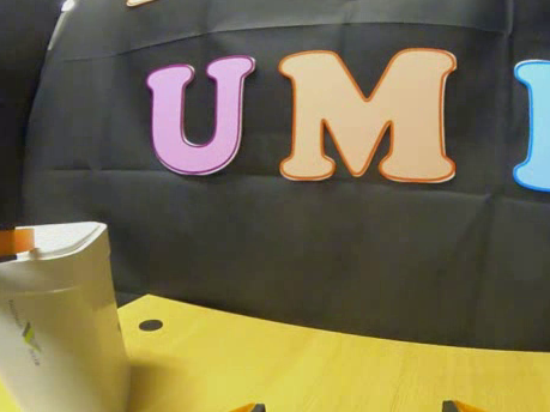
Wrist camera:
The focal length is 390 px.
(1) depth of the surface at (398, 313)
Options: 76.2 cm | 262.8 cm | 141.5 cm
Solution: 76.2 cm
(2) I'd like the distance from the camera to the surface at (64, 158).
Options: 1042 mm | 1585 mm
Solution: 1042 mm
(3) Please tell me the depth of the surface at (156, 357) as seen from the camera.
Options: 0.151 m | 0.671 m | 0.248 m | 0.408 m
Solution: 0.671 m
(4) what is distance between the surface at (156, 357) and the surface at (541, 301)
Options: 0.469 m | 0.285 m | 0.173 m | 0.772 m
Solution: 0.772 m
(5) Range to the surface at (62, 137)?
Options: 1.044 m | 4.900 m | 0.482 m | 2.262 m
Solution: 1.044 m
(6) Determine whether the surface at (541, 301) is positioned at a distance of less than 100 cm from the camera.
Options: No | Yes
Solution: Yes
